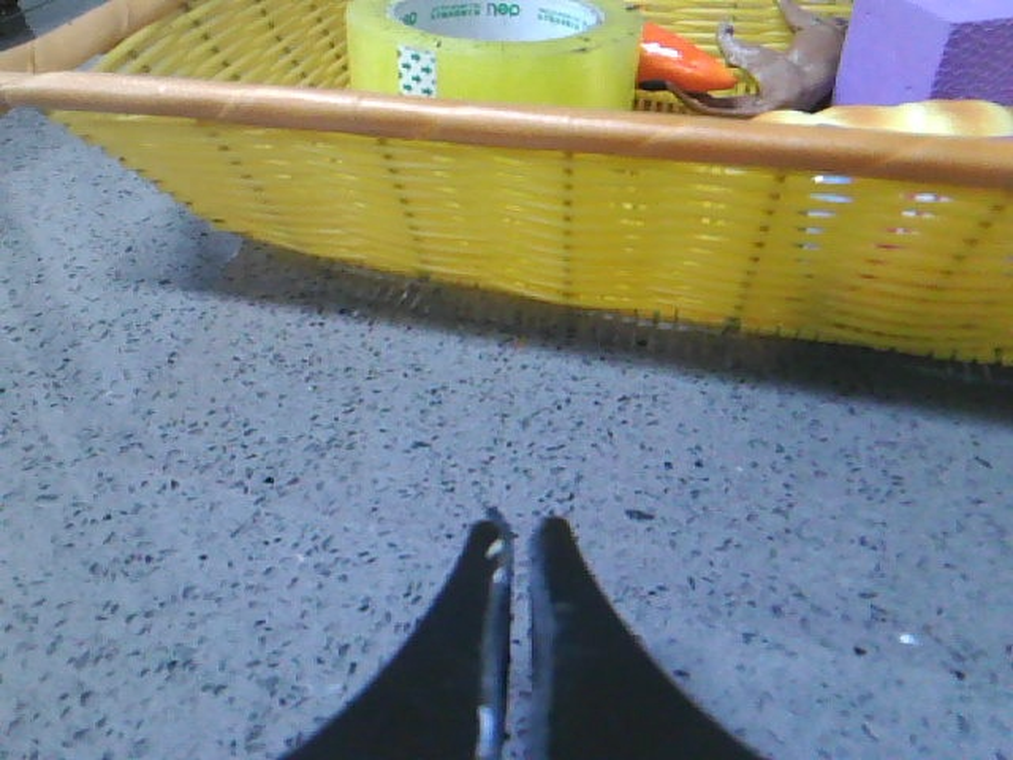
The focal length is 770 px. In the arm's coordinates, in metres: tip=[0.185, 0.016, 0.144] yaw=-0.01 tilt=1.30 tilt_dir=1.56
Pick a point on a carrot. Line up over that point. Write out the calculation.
Carrot: pixel (670, 59)
Going straight down, the gripper lands at: (520, 713)
Offset right in the image ≈ 0.075 m
Offset up in the image ≈ 0.274 m
Image right, in the arm's axes = (cos(yaw), sin(yaw)) = (cos(-0.01), sin(-0.01)) = (1.000, -0.010)
Image up, in the arm's axes = (-sin(yaw), cos(yaw)) = (0.010, 1.000)
Move = offset right · image right + offset up · image up = 0.075 · (1.000, -0.010) + 0.274 · (0.010, 1.000) = (0.078, 0.273) m
Goal = tip + move = (0.185, 0.016) + (0.078, 0.273) = (0.263, 0.289) m
Length of the move = √(0.078² + 0.273²) = 0.284 m
Lined up already (within 0.02 m)? 0.284 ≥ 0.02, so no
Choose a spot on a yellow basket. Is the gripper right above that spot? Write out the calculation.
Yellow basket: pixel (846, 236)
Going straight down, the gripper lands at: (520, 713)
Offset right in the image ≈ 0.076 m
Offset up in the image ≈ 0.080 m
Image right, in the arm's axes = (cos(yaw), sin(yaw)) = (cos(-0.01), sin(-0.01)) = (1.000, -0.010)
Image up, in the arm's axes = (-sin(yaw), cos(yaw)) = (0.010, 1.000)
Move = offset right · image right + offset up · image up = 0.076 · (1.000, -0.010) + 0.080 · (0.010, 1.000) = (0.077, 0.079) m
Goal = tip + move = (0.185, 0.016) + (0.077, 0.079) = (0.262, 0.095) m
Length of the move = √(0.077² + 0.079²) = 0.110 m
Lined up (within 0.02 m)? 0.110 ≥ 0.02, so no
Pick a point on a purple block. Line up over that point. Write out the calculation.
Purple block: pixel (909, 48)
Going straight down, the gripper lands at: (520, 713)
Offset right in the image ≈ 0.151 m
Offset up in the image ≈ 0.220 m
Image right, in the arm's axes = (cos(yaw), sin(yaw)) = (cos(-0.01), sin(-0.01)) = (1.000, -0.010)
Image up, in the arm's axes = (-sin(yaw), cos(yaw)) = (0.010, 1.000)
Move = offset right · image right + offset up · image up = 0.151 · (1.000, -0.010) + 0.220 · (0.010, 1.000) = (0.153, 0.218) m
Goal = tip + move = (0.185, 0.016) + (0.153, 0.218) = (0.338, 0.234) m
Length of the move = √(0.153² + 0.218²) = 0.266 m
Lined up already (within 0.02 m)? 0.266 ≥ 0.02, so no
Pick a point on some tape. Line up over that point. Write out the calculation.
Tape: pixel (512, 51)
Going straight down, the gripper lands at: (520, 713)
Offset right in the image ≈ 0.004 m
Offset up in the image ≈ 0.187 m
Image right, in the arm's axes = (cos(yaw), sin(yaw)) = (cos(-0.01), sin(-0.01)) = (1.000, -0.010)
Image up, in the arm's axes = (-sin(yaw), cos(yaw)) = (0.010, 1.000)
Move = offset right · image right + offset up · image up = 0.004 · (1.000, -0.010) + 0.187 · (0.010, 1.000) = (0.006, 0.187) m
Goal = tip + move = (0.185, 0.016) + (0.006, 0.187) = (0.191, 0.203) m
Length of the move = √(0.006² + 0.187²) = 0.187 m
Lined up already (within 0.02 m)? 0.187 ≥ 0.02, so no
